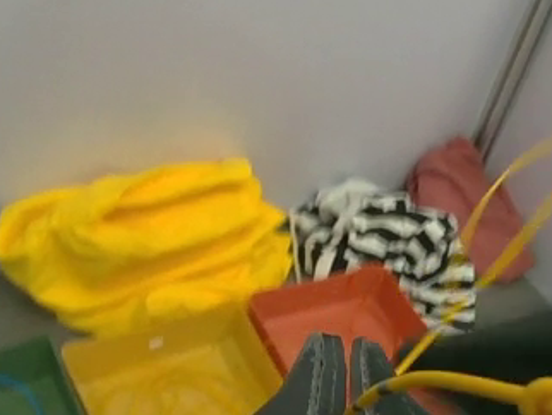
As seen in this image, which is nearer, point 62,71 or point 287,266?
point 62,71

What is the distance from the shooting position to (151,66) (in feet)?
2.333

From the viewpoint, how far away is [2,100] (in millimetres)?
665

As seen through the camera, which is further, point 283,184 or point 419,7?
point 283,184

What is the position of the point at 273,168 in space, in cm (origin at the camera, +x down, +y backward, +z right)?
(-4.8, -88.1, -0.1)

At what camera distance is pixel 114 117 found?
2.392 feet

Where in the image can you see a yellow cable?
(496, 386)

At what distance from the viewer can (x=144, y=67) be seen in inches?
27.94

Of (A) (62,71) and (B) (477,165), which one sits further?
(B) (477,165)

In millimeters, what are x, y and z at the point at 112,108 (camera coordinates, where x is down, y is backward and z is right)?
(-98, -721, -164)

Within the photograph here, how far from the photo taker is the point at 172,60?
71.8 centimetres

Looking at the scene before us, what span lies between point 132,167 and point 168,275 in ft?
0.434

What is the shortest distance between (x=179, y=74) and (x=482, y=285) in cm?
45.8

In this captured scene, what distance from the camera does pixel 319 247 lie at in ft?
2.812

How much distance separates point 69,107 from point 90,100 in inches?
0.82

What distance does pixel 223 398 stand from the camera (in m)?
0.697

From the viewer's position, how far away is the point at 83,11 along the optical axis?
646 mm

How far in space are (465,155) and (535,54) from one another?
0.169m
